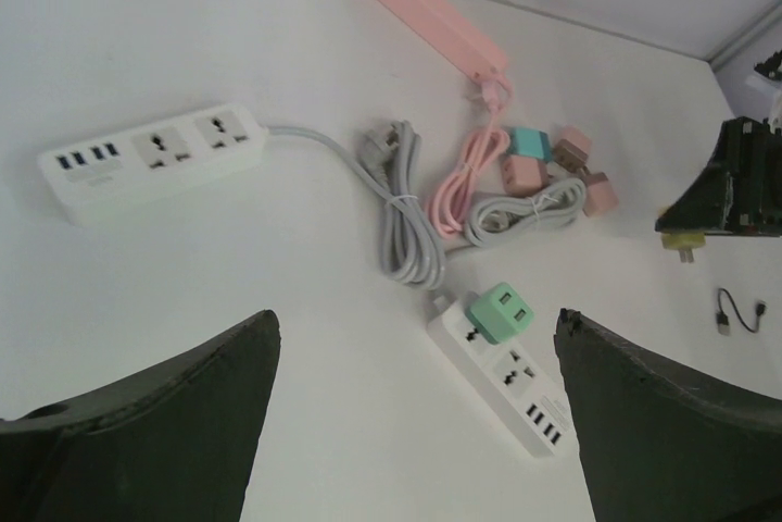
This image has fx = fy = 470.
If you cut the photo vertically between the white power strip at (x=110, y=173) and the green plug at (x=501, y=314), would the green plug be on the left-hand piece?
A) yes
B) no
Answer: B
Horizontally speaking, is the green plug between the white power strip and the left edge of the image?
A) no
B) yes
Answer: A
